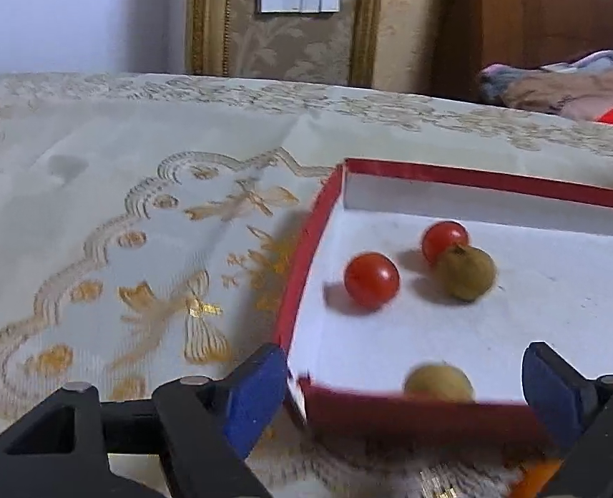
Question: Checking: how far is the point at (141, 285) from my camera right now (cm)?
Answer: Looks like 27.5 centimeters.

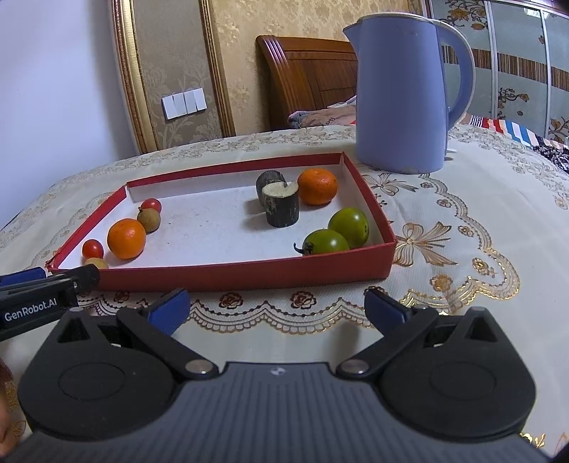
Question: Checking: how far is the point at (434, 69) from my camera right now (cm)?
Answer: Looks like 27.3 centimeters.

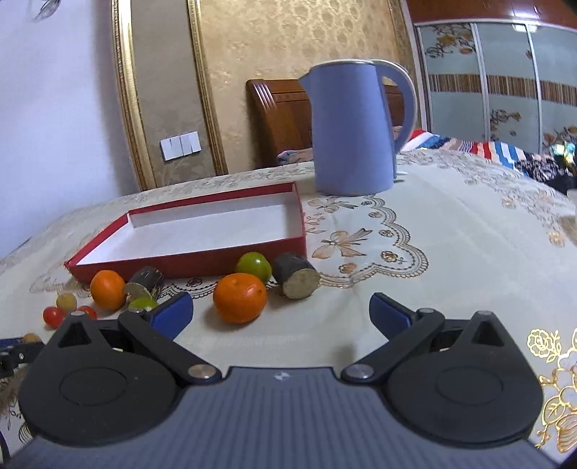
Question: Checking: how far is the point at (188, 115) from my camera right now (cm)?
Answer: Looks like 105.7 centimeters.

